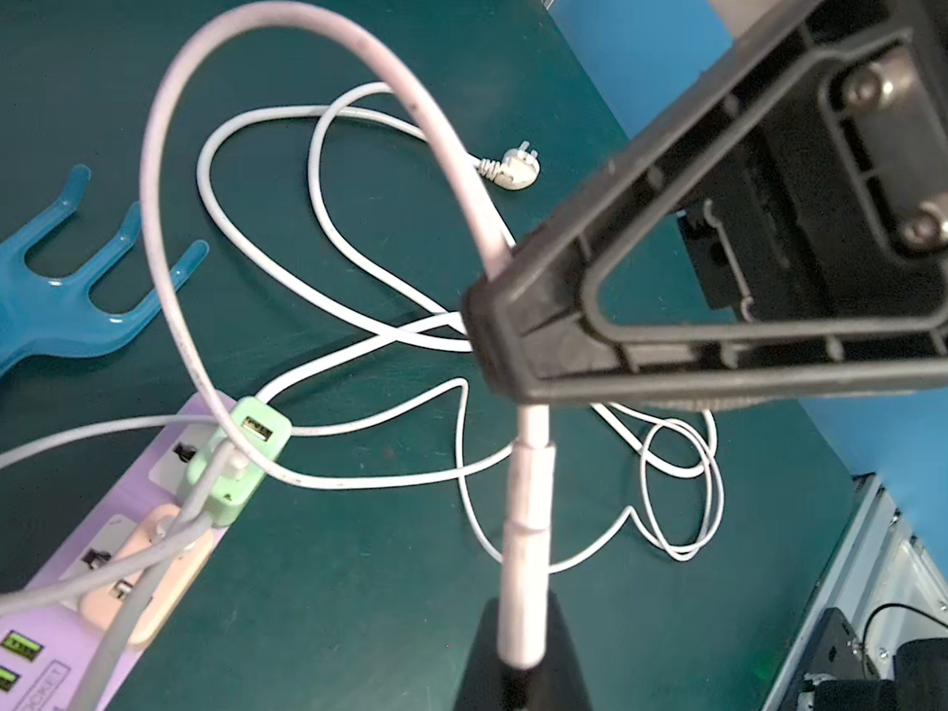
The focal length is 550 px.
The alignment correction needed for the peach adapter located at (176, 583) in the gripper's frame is 13.4 cm left and 10.2 cm down.
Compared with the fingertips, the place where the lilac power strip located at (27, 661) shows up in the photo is lower.
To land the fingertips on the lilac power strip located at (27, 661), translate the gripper 17.6 cm left, 10.9 cm down and 5.6 cm forward.
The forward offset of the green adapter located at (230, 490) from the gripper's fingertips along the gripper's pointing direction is 9.8 cm.
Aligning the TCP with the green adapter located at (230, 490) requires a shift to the left.
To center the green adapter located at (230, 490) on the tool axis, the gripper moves 11.4 cm left and 7.4 cm down.
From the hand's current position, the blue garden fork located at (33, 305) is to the left.
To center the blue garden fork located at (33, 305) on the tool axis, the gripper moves 22.7 cm left and 3.2 cm down.
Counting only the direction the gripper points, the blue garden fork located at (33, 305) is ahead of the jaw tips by 16.5 cm.
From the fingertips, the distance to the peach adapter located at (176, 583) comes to 18.7 cm.
